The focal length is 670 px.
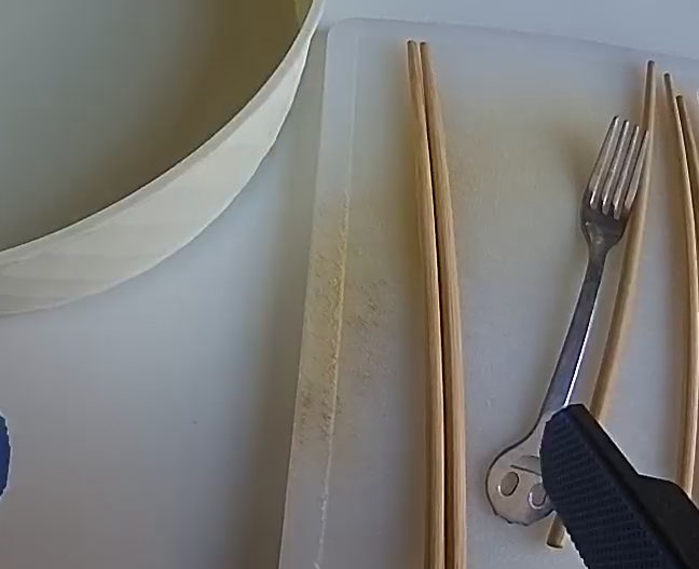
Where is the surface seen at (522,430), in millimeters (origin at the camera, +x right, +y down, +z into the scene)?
(64, 54, 235)

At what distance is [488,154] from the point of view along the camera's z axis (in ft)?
0.918

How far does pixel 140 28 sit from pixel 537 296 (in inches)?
8.39

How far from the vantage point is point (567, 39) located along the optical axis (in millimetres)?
313

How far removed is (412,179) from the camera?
10.74 inches

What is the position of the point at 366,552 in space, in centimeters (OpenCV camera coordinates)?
(0.7, 9.3, 21.6)

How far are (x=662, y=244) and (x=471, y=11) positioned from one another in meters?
0.157

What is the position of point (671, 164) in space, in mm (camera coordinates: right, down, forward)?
(154, -53, 283)

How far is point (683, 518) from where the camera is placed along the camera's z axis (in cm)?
7.8

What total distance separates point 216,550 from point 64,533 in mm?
57

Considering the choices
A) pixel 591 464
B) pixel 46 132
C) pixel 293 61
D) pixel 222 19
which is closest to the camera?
pixel 591 464

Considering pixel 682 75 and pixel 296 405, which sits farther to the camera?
pixel 682 75

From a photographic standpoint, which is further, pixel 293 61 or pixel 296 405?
pixel 296 405

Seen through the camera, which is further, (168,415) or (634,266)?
(634,266)

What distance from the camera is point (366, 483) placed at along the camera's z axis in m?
0.225

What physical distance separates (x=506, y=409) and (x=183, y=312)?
0.128 meters

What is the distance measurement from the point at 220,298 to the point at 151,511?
0.086 meters

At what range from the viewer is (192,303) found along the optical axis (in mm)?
253

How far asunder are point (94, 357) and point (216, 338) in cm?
4.9

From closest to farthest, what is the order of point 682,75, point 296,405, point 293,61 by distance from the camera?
point 293,61 → point 296,405 → point 682,75

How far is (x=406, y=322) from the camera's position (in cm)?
24.8

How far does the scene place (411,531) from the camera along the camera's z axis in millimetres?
219

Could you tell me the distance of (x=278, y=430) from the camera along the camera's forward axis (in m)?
0.236
